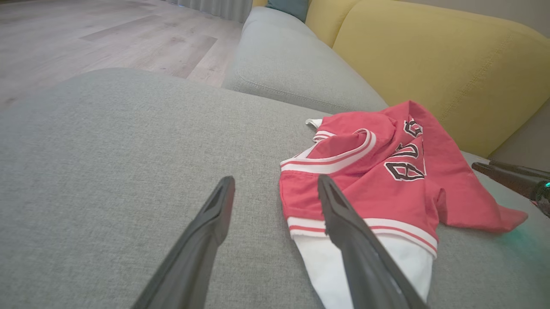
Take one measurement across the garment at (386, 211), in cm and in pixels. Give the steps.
Actual size ≈ 22.9 cm
Edges: (314, 120), (431, 267)
Apparent size = sqrt((431 - 314)^2 + (267 - 120)^2) = 188 px
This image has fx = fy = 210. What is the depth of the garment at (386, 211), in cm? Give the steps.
Depth = focal length * actual size / apparent size = 210 * 22.9 / 188 = 25.6 cm
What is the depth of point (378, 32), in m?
0.946
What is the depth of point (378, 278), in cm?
5.7
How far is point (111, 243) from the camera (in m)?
0.143
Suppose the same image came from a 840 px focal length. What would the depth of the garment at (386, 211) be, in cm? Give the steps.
Depth = focal length * actual size / apparent size = 840 * 22.9 / 188 = 102.3 cm
